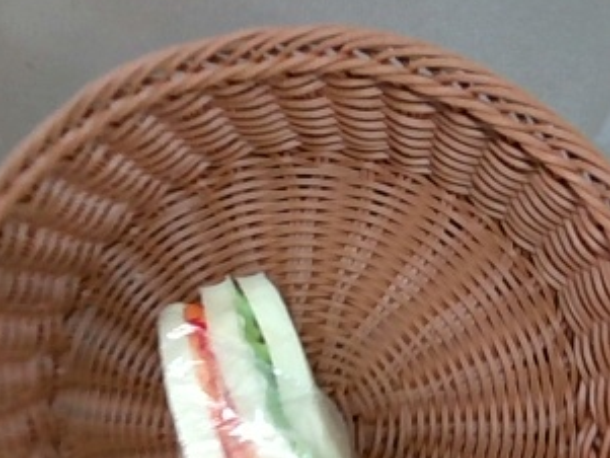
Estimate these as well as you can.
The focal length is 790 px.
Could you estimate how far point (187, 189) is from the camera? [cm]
32.8
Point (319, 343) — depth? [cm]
31.6
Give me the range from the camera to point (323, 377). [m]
0.315
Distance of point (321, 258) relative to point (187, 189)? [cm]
6.2
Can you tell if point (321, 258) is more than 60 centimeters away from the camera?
no
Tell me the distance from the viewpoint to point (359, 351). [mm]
316
